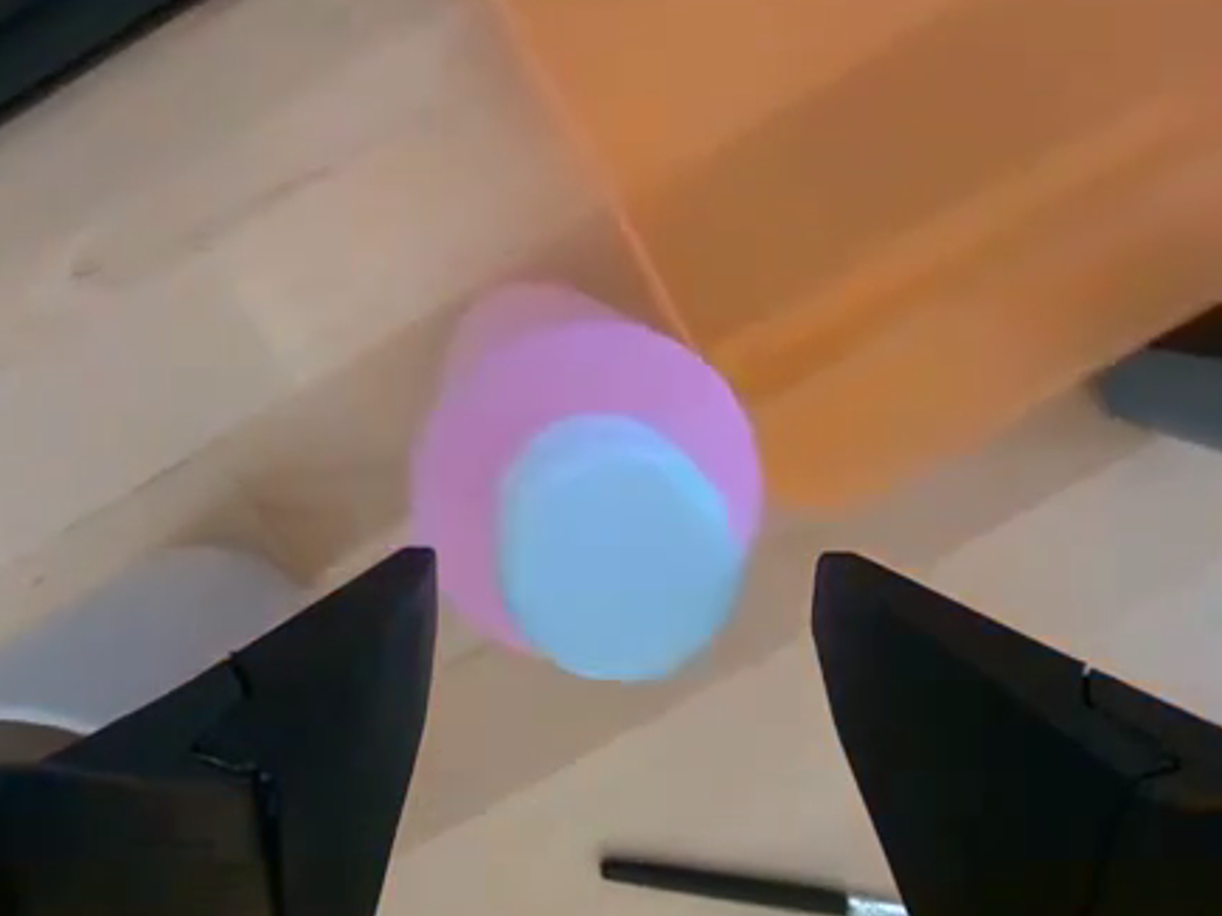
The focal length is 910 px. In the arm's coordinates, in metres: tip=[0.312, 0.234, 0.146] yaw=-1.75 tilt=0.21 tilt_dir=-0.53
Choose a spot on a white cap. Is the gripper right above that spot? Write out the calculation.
White cap: pixel (611, 546)
Spot straight below the gripper: (623, 589)
Error right in the image: about -0.004 m
Error up in the image: about 0.008 m
Image right, in the arm's axes = (cos(yaw), sin(yaw)) = (cos(-1.75), sin(-1.75)) = (-0.178, -0.984)
Image up, in the arm's axes = (-sin(yaw), cos(yaw)) = (0.984, -0.178)
Move = error right * image right + error up * image up = -0.004 * (-0.178, -0.984) + 0.008 * (0.984, -0.178) = (0.009, 0.003) m
New position = tip + move = (0.312, 0.234) + (0.009, 0.003) = (0.321, 0.237) m
Distance to move = sqrt(0.009^2 + 0.003^2) = 0.009 m
Lined up (within 0.02 m)? 0.009 < 0.02, so yes
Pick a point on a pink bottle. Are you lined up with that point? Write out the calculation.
Pink bottle: pixel (588, 490)
Spot straight below the gripper: (623, 589)
Error right in the image: about -0.006 m
Error up in the image: about 0.015 m
Image right, in the arm's axes = (cos(yaw), sin(yaw)) = (cos(-1.75), sin(-1.75)) = (-0.178, -0.984)
Image up, in the arm's axes = (-sin(yaw), cos(yaw)) = (0.984, -0.178)
Move = error right * image right + error up * image up = -0.006 * (-0.178, -0.984) + 0.015 * (0.984, -0.178) = (0.016, 0.003) m
New position = tip + move = (0.312, 0.234) + (0.016, 0.003) = (0.328, 0.237) m
Distance to move = sqrt(0.016^2 + 0.003^2) = 0.016 m
Lined up (within 0.02 m)? 0.016 < 0.02, so yes
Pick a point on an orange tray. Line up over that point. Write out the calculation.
Orange tray: pixel (953, 169)
Spot straight below the gripper: (623, 589)
Error right in the image: about 0.117 m
Error up in the image: about 0.069 m
Image right, in the arm's axes = (cos(yaw), sin(yaw)) = (cos(-1.75), sin(-1.75)) = (-0.178, -0.984)
Image up, in the arm's axes = (-sin(yaw), cos(yaw)) = (0.984, -0.178)
Move = error right * image right + error up * image up = 0.117 * (-0.178, -0.984) + 0.069 * (0.984, -0.178) = (0.047, -0.127) m
New position = tip + move = (0.312, 0.234) + (0.047, -0.127) = (0.359, 0.107) m
Distance to move = sqrt(0.047^2 + (-0.127)^2) = 0.135 m
Lined up before the move (within 0.02 m)? 0.135 >= 0.02, so no
